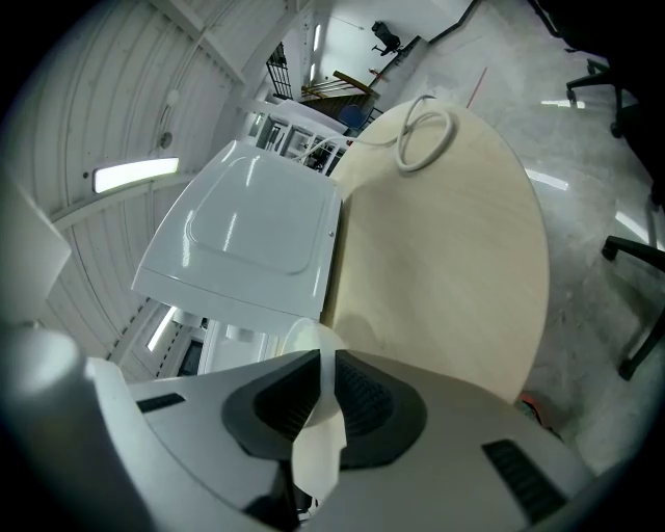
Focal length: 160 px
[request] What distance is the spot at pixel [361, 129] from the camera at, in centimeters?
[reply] The spot at pixel [361, 129] sits about 231.7 cm away.
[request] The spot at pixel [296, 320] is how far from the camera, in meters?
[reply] The spot at pixel [296, 320] sits about 0.183 m away.
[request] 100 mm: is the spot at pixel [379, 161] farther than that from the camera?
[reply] Yes
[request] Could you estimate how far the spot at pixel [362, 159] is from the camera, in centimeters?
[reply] Its depth is about 31.3 cm.
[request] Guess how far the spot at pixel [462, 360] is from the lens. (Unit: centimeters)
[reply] Roughly 6.3 cm.
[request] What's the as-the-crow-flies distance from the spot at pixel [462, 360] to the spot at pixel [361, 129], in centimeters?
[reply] Roughly 356.3 cm in a straight line.
